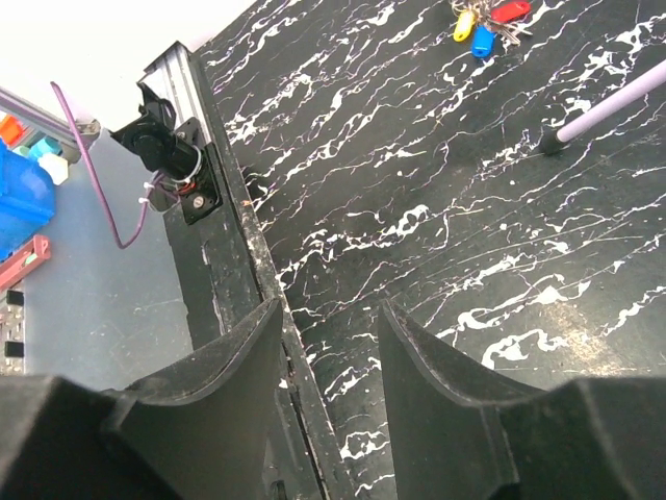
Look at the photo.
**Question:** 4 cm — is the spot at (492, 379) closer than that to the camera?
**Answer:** No

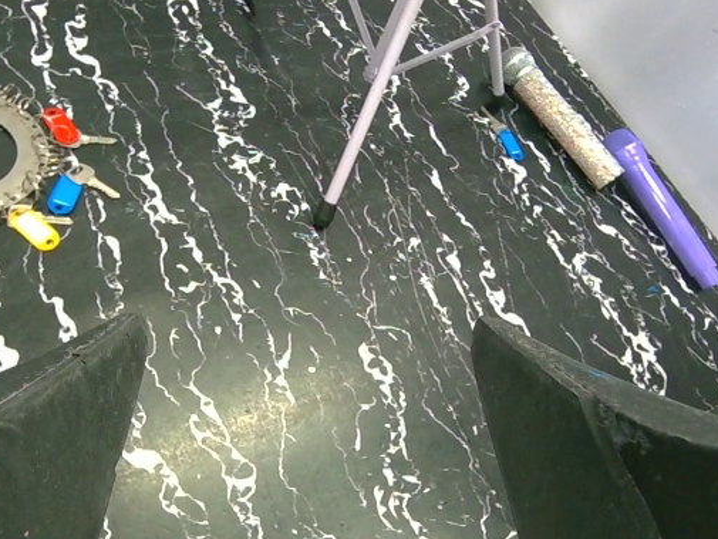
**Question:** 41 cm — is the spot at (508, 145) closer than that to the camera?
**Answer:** No

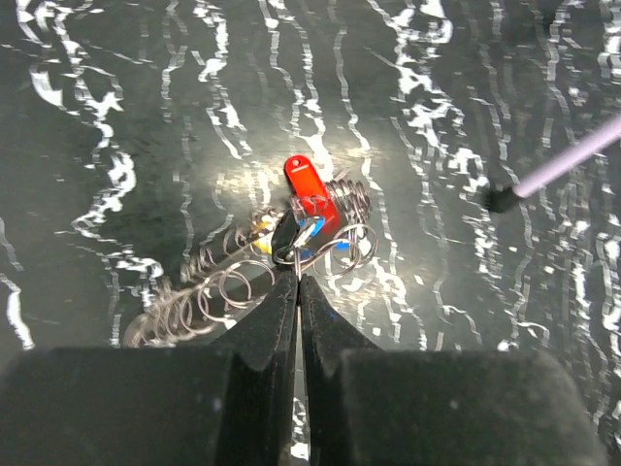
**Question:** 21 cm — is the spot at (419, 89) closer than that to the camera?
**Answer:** No

